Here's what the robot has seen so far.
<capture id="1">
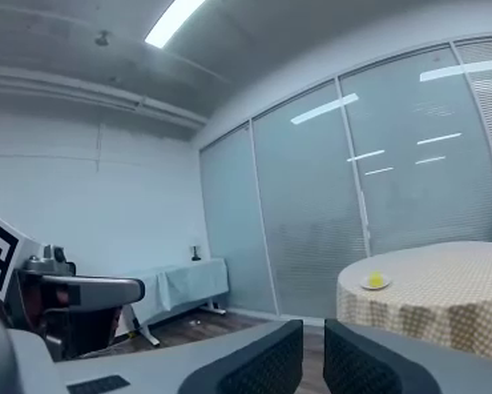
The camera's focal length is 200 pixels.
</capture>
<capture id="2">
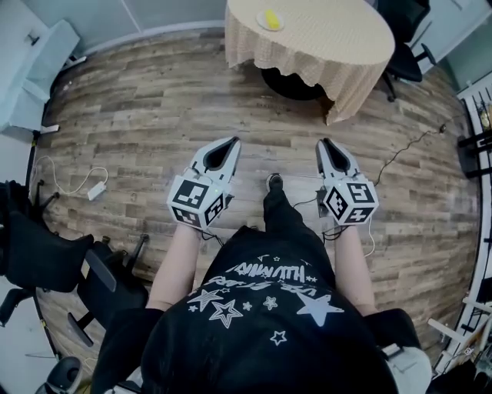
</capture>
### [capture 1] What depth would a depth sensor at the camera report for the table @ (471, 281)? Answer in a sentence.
The camera sees the table @ (471, 281) at a depth of 0.33 m.

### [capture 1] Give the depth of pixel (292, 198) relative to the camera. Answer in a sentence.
Relative to the camera, pixel (292, 198) sits at a depth of 1.89 m.

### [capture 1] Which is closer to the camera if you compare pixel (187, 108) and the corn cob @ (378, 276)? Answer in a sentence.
Of the corn cob @ (378, 276) and pixel (187, 108), the one nearer the lens is the corn cob @ (378, 276).

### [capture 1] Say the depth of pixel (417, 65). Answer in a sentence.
From where the picture was taken, pixel (417, 65) is about 1.11 m away.

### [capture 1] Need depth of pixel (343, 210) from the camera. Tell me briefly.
The distance from the camera to pixel (343, 210) is 1.53 m.

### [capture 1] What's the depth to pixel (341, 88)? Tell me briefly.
In camera coordinates, pixel (341, 88) has a depth of 1.60 m.

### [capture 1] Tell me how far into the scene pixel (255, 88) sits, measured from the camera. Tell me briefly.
In camera coordinates, pixel (255, 88) has a depth of 2.35 m.

